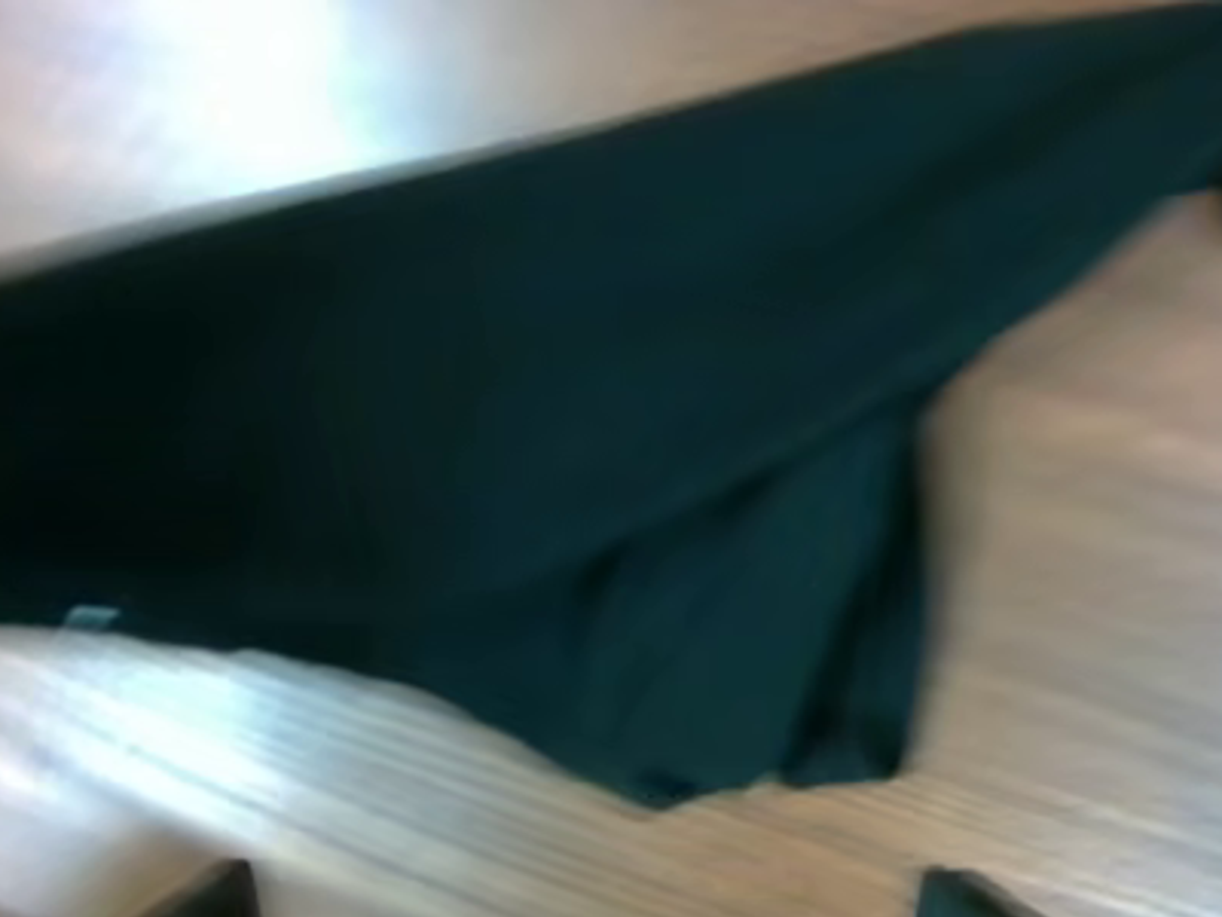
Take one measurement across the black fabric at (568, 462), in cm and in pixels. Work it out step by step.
Actual size ≈ 24.2 cm
Edge pixels: (491, 160), (656, 803)
Apparent size = √((656 − 491)² + (803 − 160)²) = 664 px
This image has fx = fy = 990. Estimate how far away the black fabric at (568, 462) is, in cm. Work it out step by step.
Depth = focal length × actual size / apparent size = 990 × 24.2 / 664 = 36.1 cm
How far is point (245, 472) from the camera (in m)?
0.38
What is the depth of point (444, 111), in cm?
35.3
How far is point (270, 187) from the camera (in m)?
0.37
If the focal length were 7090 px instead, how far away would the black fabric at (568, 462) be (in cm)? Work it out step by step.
Depth = focal length × actual size / apparent size = 7090 × 24.2 / 664 = 258.4 cm
